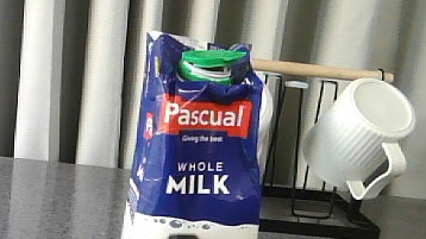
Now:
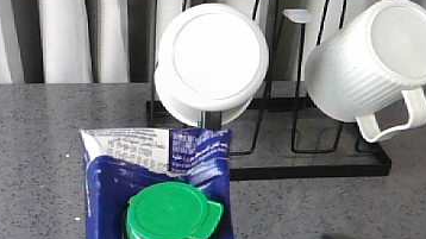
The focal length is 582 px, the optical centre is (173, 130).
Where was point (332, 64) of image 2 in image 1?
[325, 130]
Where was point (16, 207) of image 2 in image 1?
[48, 221]
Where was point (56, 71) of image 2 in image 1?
[87, 153]
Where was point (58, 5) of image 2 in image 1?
[99, 93]
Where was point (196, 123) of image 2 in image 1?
hidden
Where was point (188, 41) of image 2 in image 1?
hidden
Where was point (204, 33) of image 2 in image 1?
hidden
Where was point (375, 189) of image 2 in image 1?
out of view
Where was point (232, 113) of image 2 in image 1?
hidden
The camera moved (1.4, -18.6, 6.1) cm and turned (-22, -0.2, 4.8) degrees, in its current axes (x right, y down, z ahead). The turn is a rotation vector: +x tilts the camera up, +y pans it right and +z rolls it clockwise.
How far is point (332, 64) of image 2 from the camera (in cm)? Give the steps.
Same point in image 1: (325, 130)
Lens distortion: small
Without the rotation = (325, 130) rotated by (22, 0.2, -4.8) degrees = (329, -120)
Disparity in y = -120 − 64 = -184 px
Pixels from centre = -120 − 130 = -250 px
Depth = (focal length × move down − pixels from centre × move ahead) ÷ disparity = (582 × (-18.6) − (-250) × 6.1) ÷ (-184) = (-10825.2 − (-1525)) ÷ (-184) = -9300.2 ÷ (-184) = 50.5 cm
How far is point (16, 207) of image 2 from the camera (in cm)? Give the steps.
Same point in image 1: (48, 221)
Lens distortion: small
Without the rotation = (48, 221) rotated by (22, 0.2, -4.8) degrees = (47, 5)
Disparity in y = 5 − 207 = -202 px
Pixels from centre = 5 − 130 = -125 px
Depth = (focal length × move down − pixels from centre × move ahead) ÷ disparity = (582 × (-18.6) − (-125) × 6.1) ÷ (-202) = (-10825.2 − (-762.5)) ÷ (-202) = -10062.7 ÷ (-202) = 49.8 cm
